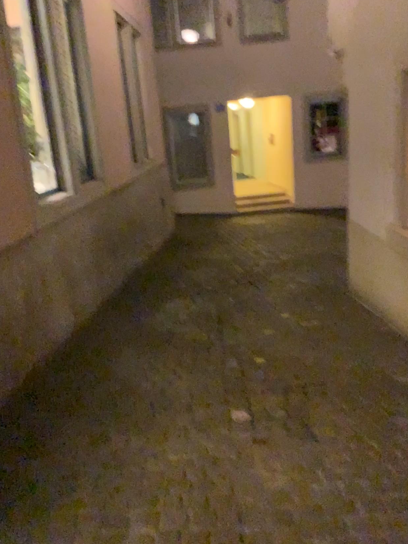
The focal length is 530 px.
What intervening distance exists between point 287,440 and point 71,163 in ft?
11.1

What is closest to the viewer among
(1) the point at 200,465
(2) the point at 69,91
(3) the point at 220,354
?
(1) the point at 200,465

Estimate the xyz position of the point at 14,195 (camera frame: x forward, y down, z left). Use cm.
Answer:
(345, -50, 124)

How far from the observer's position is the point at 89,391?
331cm

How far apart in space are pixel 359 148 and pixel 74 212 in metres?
2.53

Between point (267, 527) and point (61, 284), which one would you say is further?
point (61, 284)

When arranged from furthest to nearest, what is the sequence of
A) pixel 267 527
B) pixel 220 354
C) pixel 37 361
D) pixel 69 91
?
pixel 69 91 > pixel 220 354 > pixel 37 361 > pixel 267 527

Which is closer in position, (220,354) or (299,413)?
(299,413)

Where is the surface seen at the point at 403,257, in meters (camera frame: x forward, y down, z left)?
(3.64, -0.10, -1.37)

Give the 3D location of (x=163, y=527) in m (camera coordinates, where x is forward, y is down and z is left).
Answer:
(1.98, 0.94, 0.15)

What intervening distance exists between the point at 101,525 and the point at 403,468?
48.7 inches

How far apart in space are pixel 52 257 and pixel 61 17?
2.34 metres

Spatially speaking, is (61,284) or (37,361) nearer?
(37,361)

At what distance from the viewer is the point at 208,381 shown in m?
3.37

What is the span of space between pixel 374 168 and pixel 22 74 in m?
2.74

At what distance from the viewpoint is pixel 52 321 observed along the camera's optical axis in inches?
153

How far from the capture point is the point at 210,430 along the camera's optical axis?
270cm

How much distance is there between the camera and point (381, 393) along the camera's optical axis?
2.94m

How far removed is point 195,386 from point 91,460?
950 millimetres

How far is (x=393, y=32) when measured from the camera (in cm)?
343

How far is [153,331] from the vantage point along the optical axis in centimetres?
454

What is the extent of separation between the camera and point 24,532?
2001 millimetres

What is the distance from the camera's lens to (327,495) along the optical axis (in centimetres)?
208
